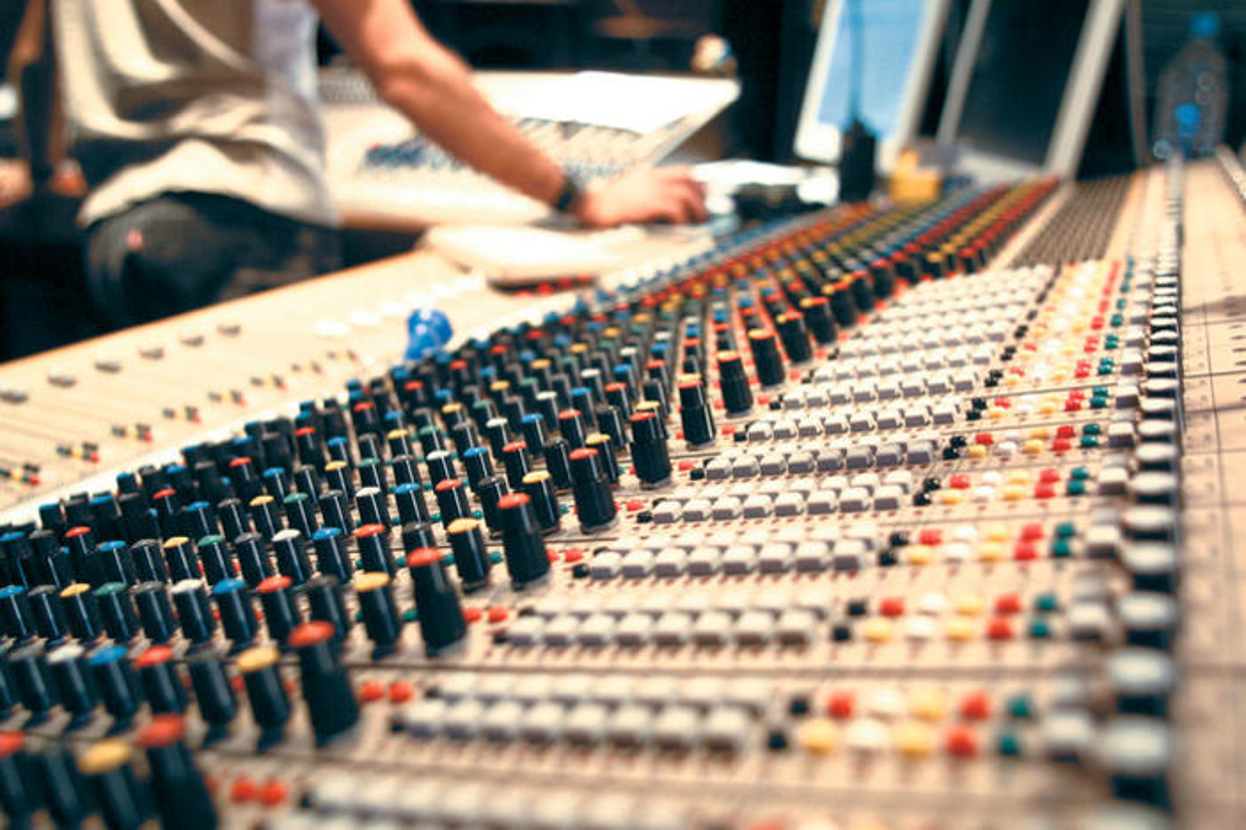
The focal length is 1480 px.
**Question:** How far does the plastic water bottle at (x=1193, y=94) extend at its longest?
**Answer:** 0.22m

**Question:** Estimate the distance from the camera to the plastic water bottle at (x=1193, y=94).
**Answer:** 2.27m

